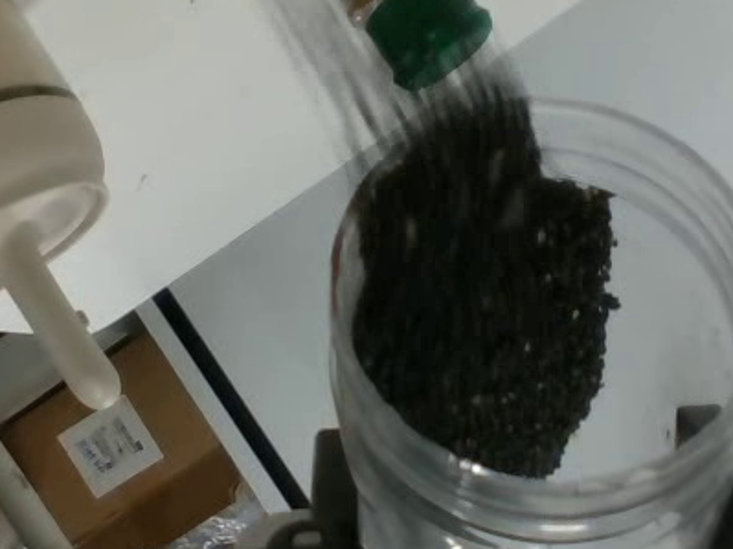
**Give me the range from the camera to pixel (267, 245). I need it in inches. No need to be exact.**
48in

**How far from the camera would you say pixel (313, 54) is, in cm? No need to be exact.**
60cm

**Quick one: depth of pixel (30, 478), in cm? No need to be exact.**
140cm

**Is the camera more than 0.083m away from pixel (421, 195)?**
Yes

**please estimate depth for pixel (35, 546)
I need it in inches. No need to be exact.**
46in

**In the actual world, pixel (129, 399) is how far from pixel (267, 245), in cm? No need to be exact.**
32cm

